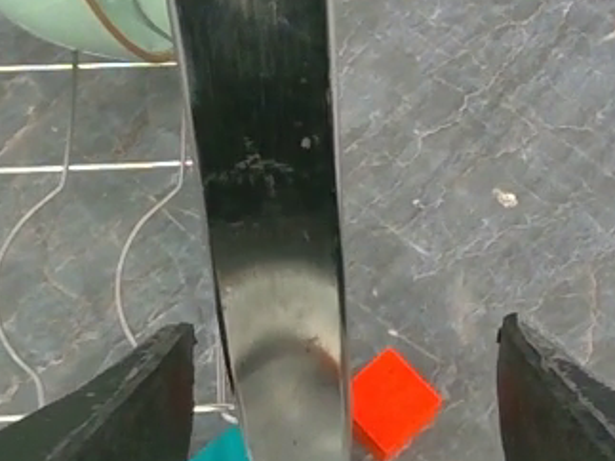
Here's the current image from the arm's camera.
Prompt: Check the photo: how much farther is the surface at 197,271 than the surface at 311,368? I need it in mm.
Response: 172

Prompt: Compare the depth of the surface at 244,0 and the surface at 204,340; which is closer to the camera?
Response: surface at 244,0

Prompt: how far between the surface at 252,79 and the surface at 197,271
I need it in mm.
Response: 210

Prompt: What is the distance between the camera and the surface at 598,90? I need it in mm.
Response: 338

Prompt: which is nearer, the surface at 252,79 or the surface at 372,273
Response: surface at 252,79

